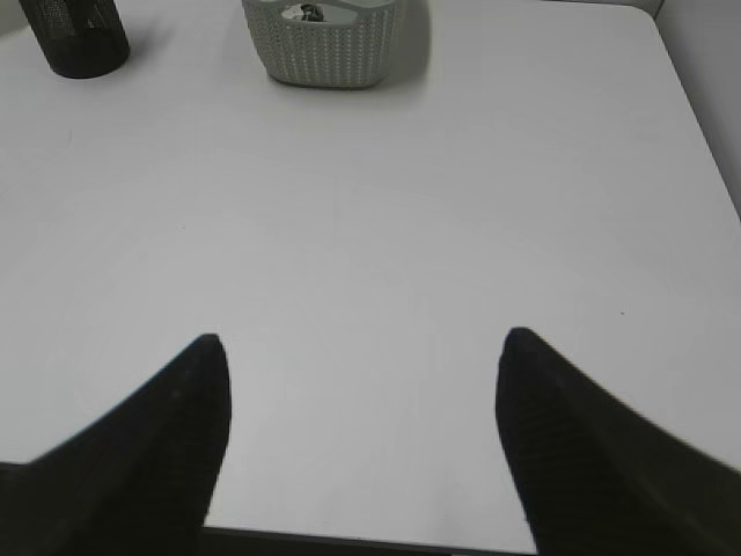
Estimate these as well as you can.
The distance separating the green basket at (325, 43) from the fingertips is 43.1 cm.
